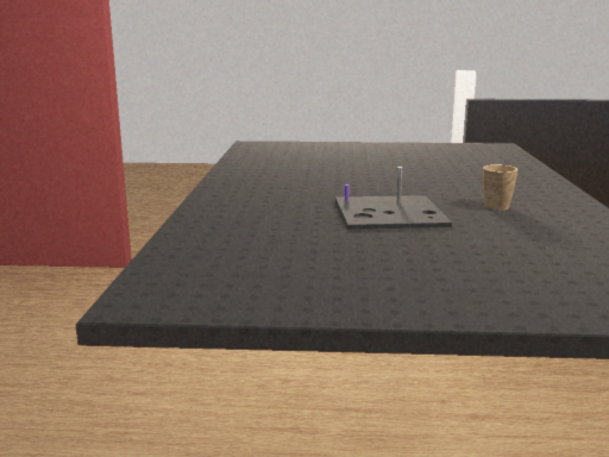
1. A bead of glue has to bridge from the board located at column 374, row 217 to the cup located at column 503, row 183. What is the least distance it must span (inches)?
3.7 in
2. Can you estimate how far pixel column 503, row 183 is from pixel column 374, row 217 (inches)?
9.7 in
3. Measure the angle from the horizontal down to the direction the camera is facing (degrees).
18°
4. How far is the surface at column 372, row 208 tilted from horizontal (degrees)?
3°
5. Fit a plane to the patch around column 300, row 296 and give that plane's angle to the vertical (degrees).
90°
